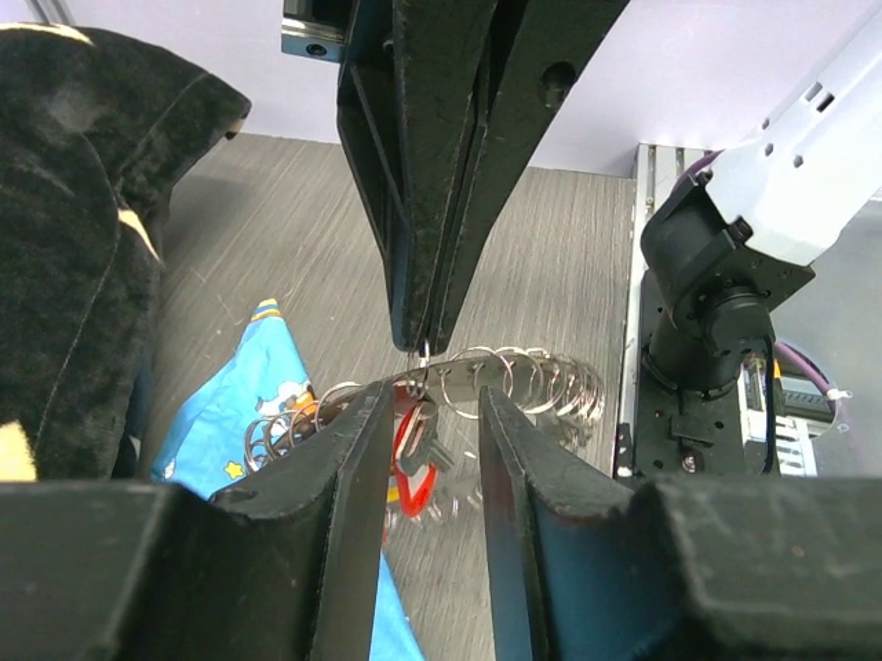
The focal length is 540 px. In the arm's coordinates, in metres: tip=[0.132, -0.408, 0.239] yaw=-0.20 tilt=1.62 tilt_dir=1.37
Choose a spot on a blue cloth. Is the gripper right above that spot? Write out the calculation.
Blue cloth: pixel (265, 379)
Spot straight below the gripper: (459, 617)
Gap right in the picture ≈ -0.144 m
Gap up in the picture ≈ 0.162 m
Picture right, in the arm's axes = (cos(yaw), sin(yaw)) = (cos(-0.20), sin(-0.20)) = (0.980, -0.199)
Picture up, in the arm's axes = (-sin(yaw), cos(yaw)) = (0.199, 0.980)
Move = gap right × picture right + gap up × picture up = -0.144 × (0.980, -0.199) + 0.162 × (0.199, 0.980) = (-0.109, 0.187) m
New position = tip + move = (0.132, -0.408) + (-0.109, 0.187) = (0.023, -0.221) m
Distance to move = √((-0.109)² + 0.187²) = 0.216 m
Lined up (within 0.02 m)? 0.216 ≥ 0.02, so no
